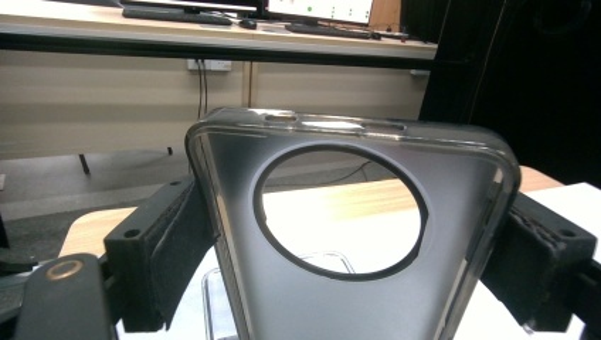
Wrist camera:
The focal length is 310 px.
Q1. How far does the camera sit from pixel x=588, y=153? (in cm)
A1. I'd estimate 114.9 cm.

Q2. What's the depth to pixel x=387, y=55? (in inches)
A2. Somewhere near 48.8 in.

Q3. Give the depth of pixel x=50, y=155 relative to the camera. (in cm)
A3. Close to 117.8 cm.

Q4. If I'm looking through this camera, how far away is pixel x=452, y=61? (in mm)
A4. Approximately 1274 mm.

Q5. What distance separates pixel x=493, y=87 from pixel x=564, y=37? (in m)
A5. Roughly 0.280 m.

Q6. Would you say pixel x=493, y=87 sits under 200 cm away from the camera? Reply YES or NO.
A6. YES

